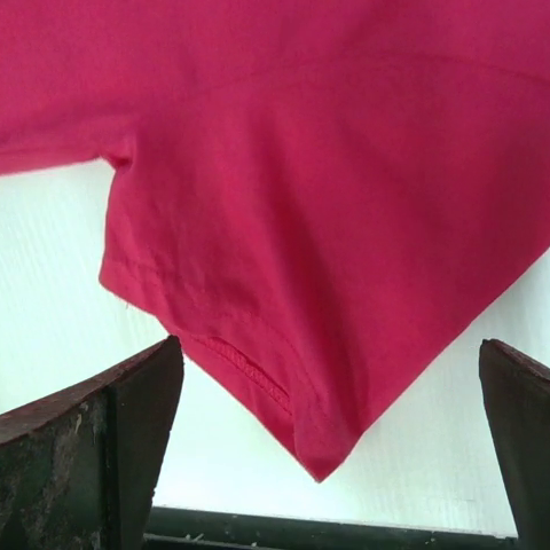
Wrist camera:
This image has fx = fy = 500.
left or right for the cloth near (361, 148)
right

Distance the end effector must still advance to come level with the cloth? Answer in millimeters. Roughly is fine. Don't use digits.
seventy-seven millimetres

